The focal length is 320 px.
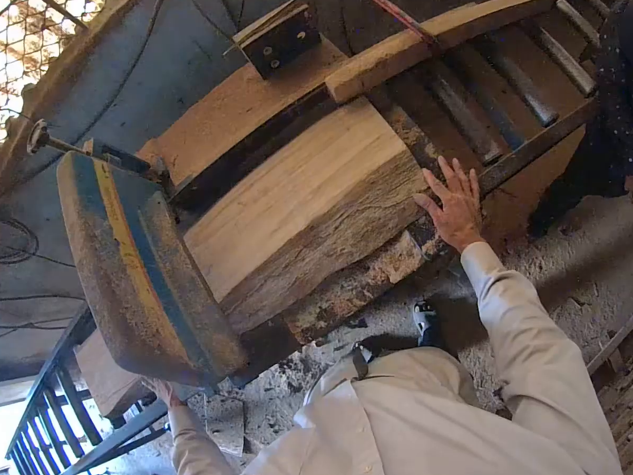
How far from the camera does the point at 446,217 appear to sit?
0.548 m

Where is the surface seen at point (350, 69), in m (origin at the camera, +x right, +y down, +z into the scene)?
(0.062, -0.339, 0.584)

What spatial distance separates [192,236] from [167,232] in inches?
4.89

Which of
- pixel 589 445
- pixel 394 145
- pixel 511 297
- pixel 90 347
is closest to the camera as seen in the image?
pixel 589 445

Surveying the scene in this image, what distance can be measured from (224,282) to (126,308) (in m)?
0.259

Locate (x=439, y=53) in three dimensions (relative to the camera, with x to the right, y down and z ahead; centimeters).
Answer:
(29.3, -46.6, 66.9)

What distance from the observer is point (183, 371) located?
1.450 feet

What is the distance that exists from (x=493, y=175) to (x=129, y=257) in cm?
70.3

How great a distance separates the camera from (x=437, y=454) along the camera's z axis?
8.92 inches

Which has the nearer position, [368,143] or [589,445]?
[589,445]

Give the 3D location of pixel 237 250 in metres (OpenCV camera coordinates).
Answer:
(-0.163, 0.025, 0.651)

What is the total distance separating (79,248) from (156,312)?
0.547 ft

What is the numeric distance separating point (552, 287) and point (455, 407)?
4.745 feet

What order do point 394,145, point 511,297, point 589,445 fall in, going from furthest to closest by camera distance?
point 394,145 → point 511,297 → point 589,445

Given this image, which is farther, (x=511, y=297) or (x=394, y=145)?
(x=394, y=145)

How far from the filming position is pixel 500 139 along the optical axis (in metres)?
0.597

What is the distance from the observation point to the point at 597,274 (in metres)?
1.241

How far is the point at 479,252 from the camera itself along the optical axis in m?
0.492

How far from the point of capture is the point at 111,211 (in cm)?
51.0

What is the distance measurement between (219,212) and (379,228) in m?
0.339

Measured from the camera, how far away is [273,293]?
638mm

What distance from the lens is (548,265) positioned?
4.283ft

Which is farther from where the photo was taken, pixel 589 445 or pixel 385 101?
pixel 385 101
